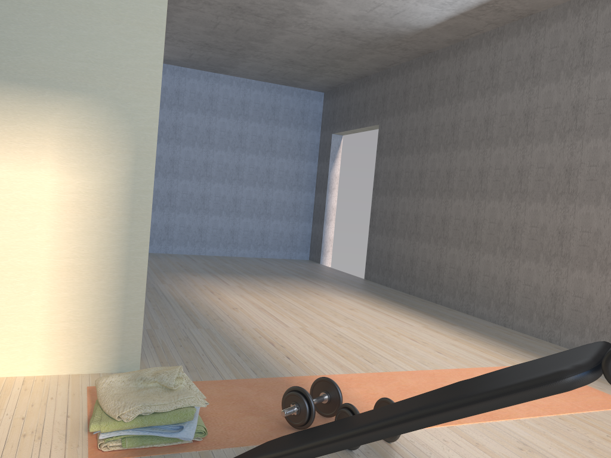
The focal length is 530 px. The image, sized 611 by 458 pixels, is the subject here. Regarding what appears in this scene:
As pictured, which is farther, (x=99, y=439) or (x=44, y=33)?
(x=44, y=33)

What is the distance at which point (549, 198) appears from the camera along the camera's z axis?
4.35 m

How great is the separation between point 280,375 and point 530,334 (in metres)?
2.56

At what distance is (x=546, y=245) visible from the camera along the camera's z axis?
171 inches

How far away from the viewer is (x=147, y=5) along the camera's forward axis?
2595mm

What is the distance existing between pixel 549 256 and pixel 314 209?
4829 mm

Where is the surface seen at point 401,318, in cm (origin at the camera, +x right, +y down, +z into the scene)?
(85, 79, 469)

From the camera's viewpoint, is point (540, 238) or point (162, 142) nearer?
point (540, 238)

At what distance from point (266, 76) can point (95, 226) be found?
19.0ft

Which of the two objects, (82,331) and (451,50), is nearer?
(82,331)

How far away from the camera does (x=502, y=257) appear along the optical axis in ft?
15.7

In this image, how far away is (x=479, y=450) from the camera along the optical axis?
216 cm

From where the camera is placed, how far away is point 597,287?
390cm

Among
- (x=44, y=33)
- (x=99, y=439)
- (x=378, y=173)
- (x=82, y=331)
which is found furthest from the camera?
(x=378, y=173)

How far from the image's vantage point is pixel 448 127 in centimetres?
563

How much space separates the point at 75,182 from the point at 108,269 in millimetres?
448

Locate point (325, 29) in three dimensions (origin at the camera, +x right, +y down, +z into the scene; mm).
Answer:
(209, -2089, 5537)

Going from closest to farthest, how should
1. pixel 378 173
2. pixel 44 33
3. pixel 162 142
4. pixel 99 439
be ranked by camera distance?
pixel 99 439 < pixel 44 33 < pixel 378 173 < pixel 162 142

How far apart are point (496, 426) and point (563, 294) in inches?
83.7

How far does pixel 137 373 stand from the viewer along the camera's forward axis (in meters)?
2.13

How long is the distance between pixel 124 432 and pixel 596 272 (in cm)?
348

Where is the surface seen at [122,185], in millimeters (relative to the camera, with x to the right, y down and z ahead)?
(-907, -214, 2616)

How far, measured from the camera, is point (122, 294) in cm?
266
